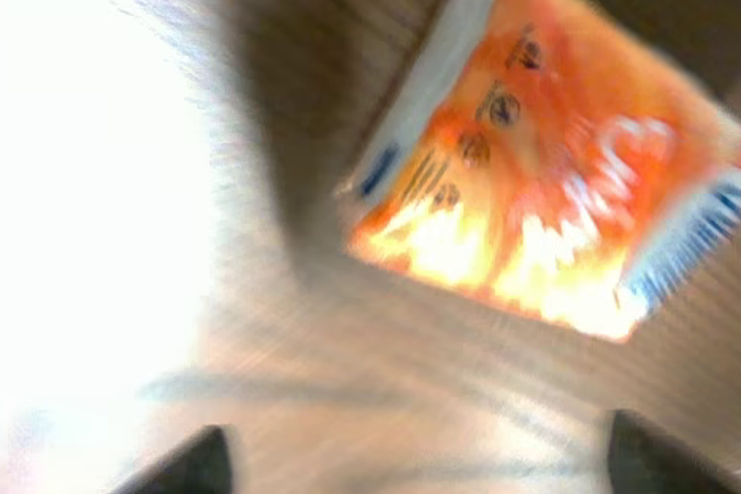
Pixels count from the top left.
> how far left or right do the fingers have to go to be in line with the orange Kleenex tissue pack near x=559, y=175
2.5 cm right.
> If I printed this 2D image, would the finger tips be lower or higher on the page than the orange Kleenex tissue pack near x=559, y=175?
Lower.
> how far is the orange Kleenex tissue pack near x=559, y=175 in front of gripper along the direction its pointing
1.1 cm.
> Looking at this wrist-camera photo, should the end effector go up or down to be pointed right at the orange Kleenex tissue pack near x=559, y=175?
Up.
